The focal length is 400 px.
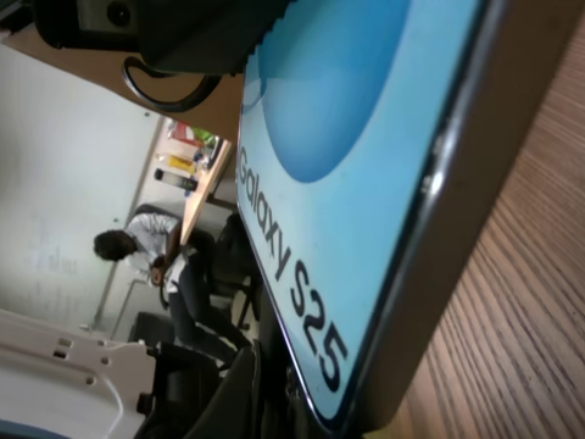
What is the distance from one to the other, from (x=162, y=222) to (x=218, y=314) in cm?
69.0

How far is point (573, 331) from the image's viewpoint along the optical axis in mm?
195

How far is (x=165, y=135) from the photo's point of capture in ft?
7.403

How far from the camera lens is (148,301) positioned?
298.0cm

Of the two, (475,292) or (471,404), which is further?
(475,292)

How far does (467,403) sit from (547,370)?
5.3 cm

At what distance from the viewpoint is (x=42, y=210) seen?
2494mm

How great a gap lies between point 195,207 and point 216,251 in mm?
469

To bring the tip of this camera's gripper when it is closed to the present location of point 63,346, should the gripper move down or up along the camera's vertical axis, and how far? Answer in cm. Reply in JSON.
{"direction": "down", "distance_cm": 5.2}

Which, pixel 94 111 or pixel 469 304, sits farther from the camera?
pixel 94 111

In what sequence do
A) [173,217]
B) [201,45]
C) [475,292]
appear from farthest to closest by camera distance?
[173,217] > [475,292] > [201,45]

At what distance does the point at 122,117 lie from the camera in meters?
2.227

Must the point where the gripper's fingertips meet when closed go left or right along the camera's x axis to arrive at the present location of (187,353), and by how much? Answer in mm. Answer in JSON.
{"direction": "left", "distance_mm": 82}

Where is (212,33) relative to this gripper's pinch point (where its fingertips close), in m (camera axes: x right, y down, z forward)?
(-0.016, -0.081, 0.002)

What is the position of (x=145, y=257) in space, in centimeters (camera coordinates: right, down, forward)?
(-99.6, 26.1, 263.9)

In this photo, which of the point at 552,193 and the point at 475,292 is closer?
the point at 552,193

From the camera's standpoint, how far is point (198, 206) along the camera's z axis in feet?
6.930

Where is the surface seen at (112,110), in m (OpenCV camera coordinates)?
(-1.023, -0.620, 2.200)

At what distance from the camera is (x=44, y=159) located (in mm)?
2308

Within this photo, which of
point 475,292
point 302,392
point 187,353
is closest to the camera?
point 302,392

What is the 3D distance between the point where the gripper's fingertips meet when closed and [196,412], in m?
0.223

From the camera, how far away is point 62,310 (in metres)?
2.961

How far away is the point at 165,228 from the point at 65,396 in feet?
7.893

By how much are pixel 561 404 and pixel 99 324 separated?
11.184 feet

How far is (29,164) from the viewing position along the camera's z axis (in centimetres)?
231.8

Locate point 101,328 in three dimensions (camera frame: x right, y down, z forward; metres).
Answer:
(-1.529, 0.875, 3.097)

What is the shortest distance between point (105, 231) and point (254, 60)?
110.86 inches
